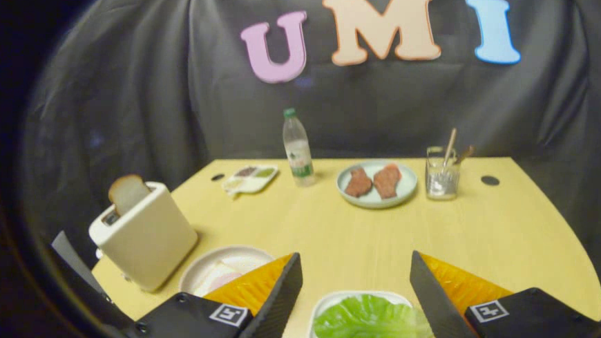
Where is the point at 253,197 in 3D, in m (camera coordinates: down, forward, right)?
(0.091, 0.643, -0.137)

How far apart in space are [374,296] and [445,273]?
220mm

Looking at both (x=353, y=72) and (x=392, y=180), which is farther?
(x=353, y=72)

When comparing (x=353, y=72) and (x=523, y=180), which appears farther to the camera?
(x=353, y=72)

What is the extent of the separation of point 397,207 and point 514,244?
281 mm

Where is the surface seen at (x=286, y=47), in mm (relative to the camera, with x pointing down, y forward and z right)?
(-494, 710, -80)

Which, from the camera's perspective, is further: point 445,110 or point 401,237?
point 445,110

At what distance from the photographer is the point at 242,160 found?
1.006 metres

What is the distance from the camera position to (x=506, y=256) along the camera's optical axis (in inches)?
9.53

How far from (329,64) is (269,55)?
240 mm

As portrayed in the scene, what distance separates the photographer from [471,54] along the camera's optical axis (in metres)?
0.465

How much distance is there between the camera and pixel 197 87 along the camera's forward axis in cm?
93.9

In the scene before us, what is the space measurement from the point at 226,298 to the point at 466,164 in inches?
29.44

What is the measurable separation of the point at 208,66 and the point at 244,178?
0.618m

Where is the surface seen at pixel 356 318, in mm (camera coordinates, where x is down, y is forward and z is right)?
(230, 235, 58)

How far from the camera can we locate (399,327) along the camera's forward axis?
0.199 meters

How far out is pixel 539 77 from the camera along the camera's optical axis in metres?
0.358

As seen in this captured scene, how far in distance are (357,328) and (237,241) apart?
1.063 feet

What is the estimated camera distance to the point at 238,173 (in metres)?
0.809

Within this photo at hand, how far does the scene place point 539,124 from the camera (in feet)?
1.417

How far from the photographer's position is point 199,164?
1.070m
